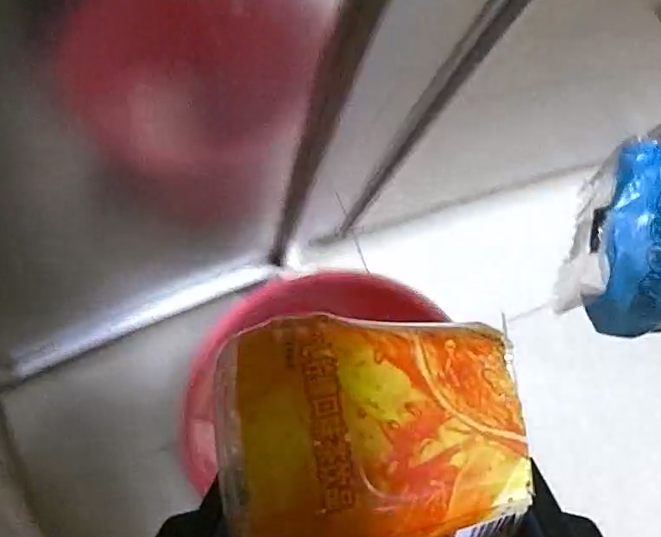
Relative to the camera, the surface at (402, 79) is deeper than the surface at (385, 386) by 14.5 centimetres.
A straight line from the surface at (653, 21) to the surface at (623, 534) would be 67.8 centimetres long.
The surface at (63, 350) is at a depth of 48.1 centimetres.
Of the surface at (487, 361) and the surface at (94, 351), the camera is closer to the surface at (487, 361).
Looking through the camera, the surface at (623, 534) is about 59.3 centimetres away.
